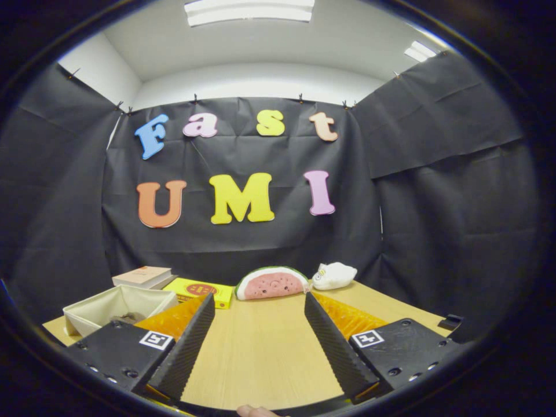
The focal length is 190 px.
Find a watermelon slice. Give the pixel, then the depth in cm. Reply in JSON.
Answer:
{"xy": [271, 284], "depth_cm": 66.8}

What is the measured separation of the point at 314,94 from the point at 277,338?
178.2 centimetres

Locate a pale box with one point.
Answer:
(117, 307)

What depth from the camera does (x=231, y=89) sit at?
3.961 ft

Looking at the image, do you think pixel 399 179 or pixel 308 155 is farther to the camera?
pixel 308 155

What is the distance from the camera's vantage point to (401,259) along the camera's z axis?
85.4 cm

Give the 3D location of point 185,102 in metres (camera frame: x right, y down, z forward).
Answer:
(-0.701, -0.963, 1.099)

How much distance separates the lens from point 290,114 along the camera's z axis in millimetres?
1204

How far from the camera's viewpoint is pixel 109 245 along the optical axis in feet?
2.623

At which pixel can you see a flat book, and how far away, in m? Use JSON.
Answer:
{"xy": [143, 276], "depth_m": 0.575}

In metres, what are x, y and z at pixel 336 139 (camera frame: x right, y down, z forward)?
(0.413, -0.551, 1.177)

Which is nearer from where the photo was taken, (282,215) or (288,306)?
(288,306)

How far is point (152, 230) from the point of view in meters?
0.919

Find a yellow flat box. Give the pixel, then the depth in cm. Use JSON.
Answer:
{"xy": [198, 291], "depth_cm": 61.1}

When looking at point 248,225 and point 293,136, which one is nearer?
point 248,225

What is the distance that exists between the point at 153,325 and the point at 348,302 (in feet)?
2.253

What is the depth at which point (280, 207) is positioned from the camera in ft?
3.489

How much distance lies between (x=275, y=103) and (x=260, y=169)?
67.7cm

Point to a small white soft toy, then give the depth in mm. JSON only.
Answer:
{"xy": [333, 275], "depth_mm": 702}

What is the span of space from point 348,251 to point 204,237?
840 millimetres

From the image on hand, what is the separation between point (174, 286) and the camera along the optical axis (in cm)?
60.0

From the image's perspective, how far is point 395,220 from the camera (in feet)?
3.023

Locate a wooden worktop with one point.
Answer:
[259,353]
